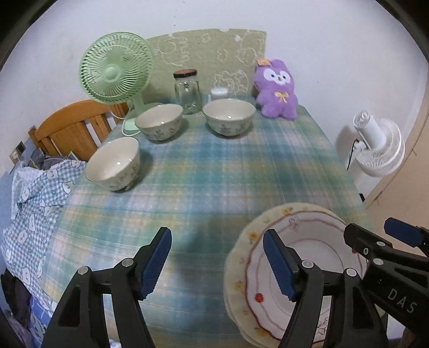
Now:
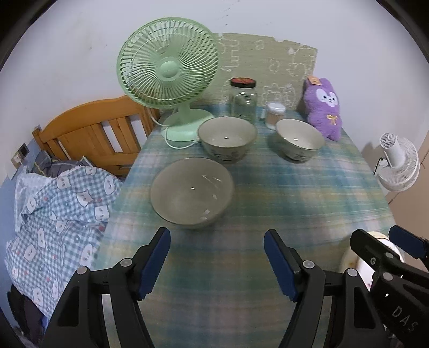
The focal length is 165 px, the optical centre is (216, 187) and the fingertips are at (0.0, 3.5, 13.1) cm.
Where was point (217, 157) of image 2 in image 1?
[149, 138]
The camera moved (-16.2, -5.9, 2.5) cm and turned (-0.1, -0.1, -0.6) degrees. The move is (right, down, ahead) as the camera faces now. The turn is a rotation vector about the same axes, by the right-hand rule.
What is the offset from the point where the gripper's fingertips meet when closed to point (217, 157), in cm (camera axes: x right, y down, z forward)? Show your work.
Match in image 1: (149, 138)
Lens distortion: too large to triangulate
Estimated depth ≈ 34.4 cm
Right of the camera = (x - centre x) * depth / focal length = (217 - 216) * 34.4 / 165 = 0.2 cm
Down from the camera = (y - centre y) * depth / focal length = (157 - 187) * 34.4 / 165 = -6.3 cm
Offset = (right, down, depth) - fingertips = (0.2, -6.3, 34.4) - (0.0, 3.5, 13.1) = (0.2, -9.8, 21.3) cm
Between the fingers? no
